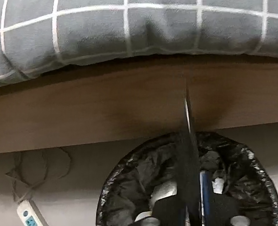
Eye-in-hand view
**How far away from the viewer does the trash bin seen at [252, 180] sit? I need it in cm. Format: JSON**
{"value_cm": 30.4}

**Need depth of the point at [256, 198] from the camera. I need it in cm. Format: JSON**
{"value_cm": 30.5}

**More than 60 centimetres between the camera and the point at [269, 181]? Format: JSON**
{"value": false}

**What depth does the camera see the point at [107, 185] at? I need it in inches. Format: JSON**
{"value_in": 12.3}

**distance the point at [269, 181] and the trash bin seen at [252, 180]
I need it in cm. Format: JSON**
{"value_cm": 3.0}

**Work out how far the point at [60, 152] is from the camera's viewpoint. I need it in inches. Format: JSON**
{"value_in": 24.5}

